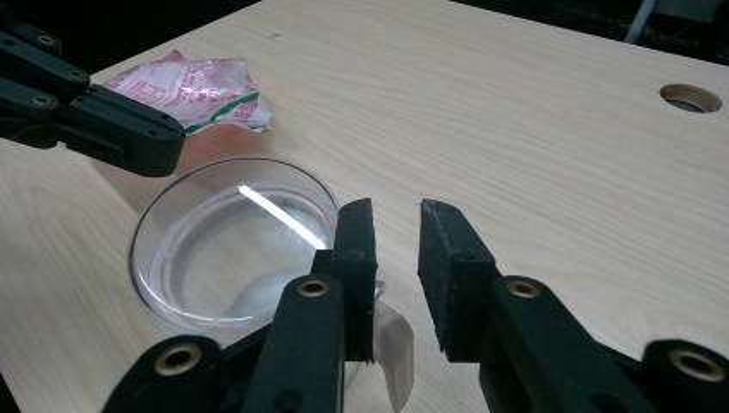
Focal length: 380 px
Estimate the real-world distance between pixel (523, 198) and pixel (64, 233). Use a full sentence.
A string stretched from pixel (523, 198) to pixel (64, 233) would measure 13.6 inches.
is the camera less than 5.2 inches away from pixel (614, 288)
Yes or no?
no
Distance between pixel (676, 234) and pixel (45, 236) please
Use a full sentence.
The estimated distance from pixel (45, 236) to pixel (676, 234) is 17.8 inches.
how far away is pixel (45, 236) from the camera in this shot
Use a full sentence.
The range from the camera to pixel (45, 236) is 10.9 inches.
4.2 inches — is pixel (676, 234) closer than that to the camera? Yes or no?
no
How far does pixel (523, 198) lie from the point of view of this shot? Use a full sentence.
The estimated depth of pixel (523, 198) from the camera is 11.0 inches.
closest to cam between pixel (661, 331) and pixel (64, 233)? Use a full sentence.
Checking pixel (661, 331) against pixel (64, 233), the one with less depth is pixel (661, 331).
